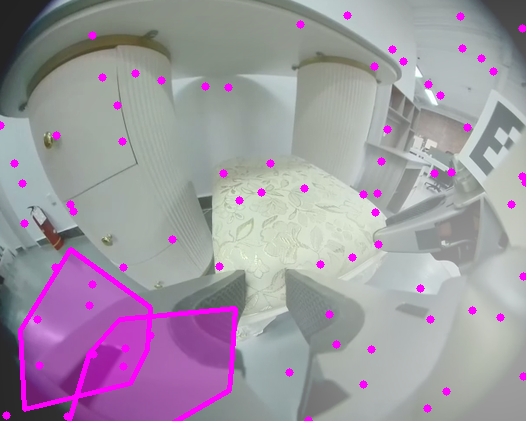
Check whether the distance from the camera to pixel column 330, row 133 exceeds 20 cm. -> Yes.
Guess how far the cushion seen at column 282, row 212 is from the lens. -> 14.7 cm.
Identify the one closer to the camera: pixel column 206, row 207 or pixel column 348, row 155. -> Pixel column 348, row 155.
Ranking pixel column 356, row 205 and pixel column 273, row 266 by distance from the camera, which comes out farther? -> Pixel column 356, row 205.
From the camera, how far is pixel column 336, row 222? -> 14.0 cm.
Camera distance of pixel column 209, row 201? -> 78.8 cm.
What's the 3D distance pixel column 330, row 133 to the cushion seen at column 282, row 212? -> 35.4 cm.
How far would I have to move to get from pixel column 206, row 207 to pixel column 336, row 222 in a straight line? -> 80.3 cm.
